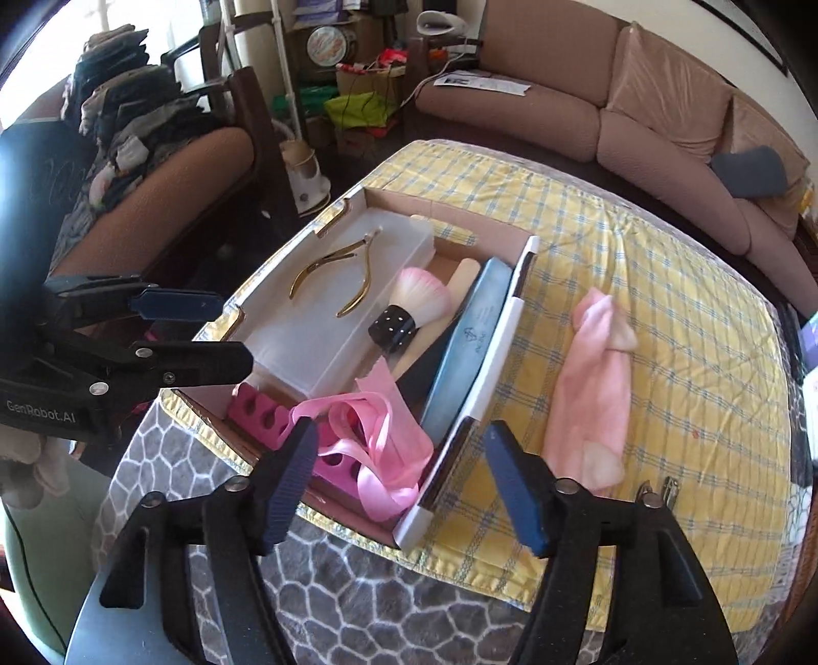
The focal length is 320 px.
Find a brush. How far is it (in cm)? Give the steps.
Location: (422, 298)
Edges: (371, 338), (438, 279)
Span in the image = sqrt((438 - 371)**2 + (338 - 279)**2) = 89 px
Real span ~ 6.6 cm
Distance from the camera = focal length * real span / span in the image = 320 * 6.6 / 89 = 23.7 cm
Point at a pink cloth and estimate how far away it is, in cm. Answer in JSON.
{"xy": [586, 430], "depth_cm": 19.3}
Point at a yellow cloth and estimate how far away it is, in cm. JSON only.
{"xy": [654, 273], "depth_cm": 29.6}
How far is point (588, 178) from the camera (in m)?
0.737
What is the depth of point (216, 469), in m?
0.198
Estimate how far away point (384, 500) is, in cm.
16.8
